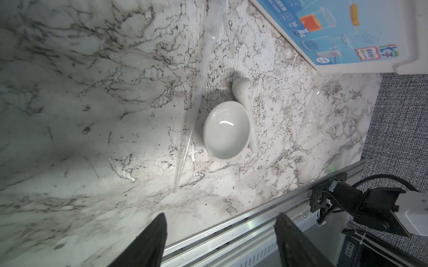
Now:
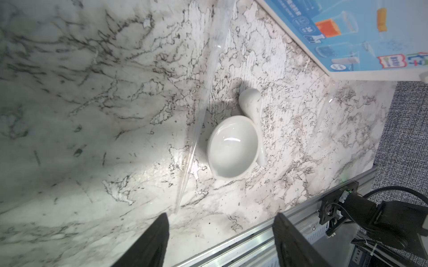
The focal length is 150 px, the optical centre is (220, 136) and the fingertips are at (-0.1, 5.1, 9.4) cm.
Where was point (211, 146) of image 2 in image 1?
[206, 131]
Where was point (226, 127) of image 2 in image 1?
[221, 112]
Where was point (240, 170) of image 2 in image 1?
[233, 153]
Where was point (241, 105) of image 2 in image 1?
[234, 92]
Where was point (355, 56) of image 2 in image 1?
[336, 49]
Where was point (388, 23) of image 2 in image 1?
[359, 18]
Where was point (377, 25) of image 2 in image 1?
[351, 19]
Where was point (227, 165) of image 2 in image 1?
[222, 148]
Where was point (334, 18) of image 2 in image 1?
[315, 14]
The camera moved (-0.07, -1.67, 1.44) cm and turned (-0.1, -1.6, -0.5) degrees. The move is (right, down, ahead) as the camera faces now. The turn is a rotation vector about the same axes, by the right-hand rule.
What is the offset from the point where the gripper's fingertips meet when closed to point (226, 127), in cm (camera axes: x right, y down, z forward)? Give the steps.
Same point in image 1: (221, 112)
Lens distortion: small
With the camera's turn undone = (221, 112) rotated by (0.1, 1.6, 0.5) degrees = (225, 112)
Disparity in y = 112 - 127 = -15 px
Pixels from centre = 112 - 136 = -24 px
Depth = (focal length * move down - pixels from centre * move ahead) / disparity = (150 * (-1.67) - (-24) * 1.44) / (-15) = (-250.5 - (-34.56)) / (-15) = -215.94 / (-15) = 14.4 cm
Right of the camera = (x - centre x) * depth / focal length = (226 - 220) * 14.4 / 150 = 0.6 cm
Down from the camera = (y - centre y) * depth / focal length = (127 - 136) * 14.4 / 150 = -0.9 cm
Offset = (right, down, depth) - fingertips = (0.6, -0.9, 14.4) - (-0.1, 5.1, 9.4) = (0.7, -6.0, 5.0) cm
Is that point where the fingertips would close? no
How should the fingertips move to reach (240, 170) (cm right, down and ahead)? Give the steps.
Same point in image 1: (233, 153)
Lens distortion: small, but non-square pixels can throw off triangulation
Estimated depth ~ 16.8 cm
Right of the camera ~ 2.2 cm
Down from the camera ~ 3.5 cm
Offset = (right, down, depth) - fingertips = (2.2, 3.5, 16.8) - (-0.1, 5.1, 9.4) = (2.3, -1.6, 7.4) cm
Is that point where the fingertips would close? no
